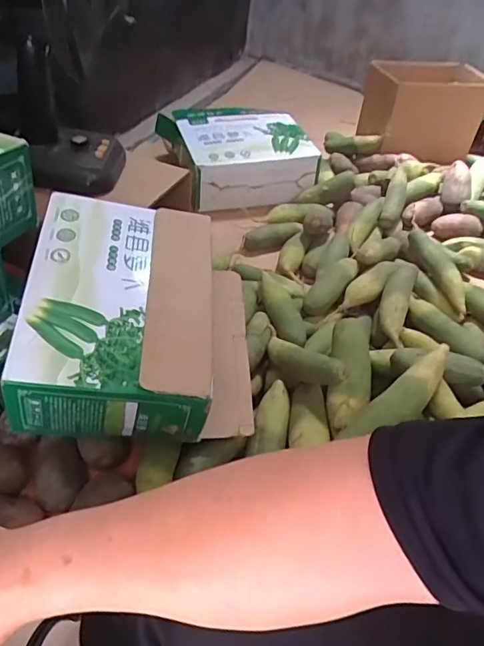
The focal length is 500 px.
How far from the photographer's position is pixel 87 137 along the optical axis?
1100 millimetres

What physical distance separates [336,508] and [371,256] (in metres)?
0.943

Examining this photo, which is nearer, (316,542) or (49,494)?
(316,542)

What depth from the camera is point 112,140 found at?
111.1 centimetres

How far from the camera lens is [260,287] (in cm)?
107.3

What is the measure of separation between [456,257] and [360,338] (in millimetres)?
540

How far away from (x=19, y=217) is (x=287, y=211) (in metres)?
0.742

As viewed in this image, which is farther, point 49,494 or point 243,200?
point 243,200

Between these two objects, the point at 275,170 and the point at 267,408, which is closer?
the point at 267,408

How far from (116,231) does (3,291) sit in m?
0.210

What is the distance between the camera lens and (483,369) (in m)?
0.879

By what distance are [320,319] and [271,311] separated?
0.109 metres

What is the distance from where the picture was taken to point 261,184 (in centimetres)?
138.7

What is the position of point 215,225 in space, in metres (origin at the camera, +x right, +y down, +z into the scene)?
(-0.073, -0.269, 1.391)

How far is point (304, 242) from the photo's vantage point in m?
1.213

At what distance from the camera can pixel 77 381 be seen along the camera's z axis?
0.624 meters

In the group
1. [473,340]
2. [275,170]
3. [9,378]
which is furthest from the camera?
[275,170]

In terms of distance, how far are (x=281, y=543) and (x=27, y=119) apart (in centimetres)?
110.4

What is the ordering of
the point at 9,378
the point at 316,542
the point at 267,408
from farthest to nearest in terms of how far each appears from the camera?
the point at 267,408 > the point at 9,378 > the point at 316,542

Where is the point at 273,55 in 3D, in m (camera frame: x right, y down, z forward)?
(0.158, -1.364, 2.557)

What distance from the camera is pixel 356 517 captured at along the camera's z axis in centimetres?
22.5

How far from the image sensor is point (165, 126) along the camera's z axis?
4.935ft

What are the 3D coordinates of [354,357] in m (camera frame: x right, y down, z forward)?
(0.194, 0.059, 0.866)
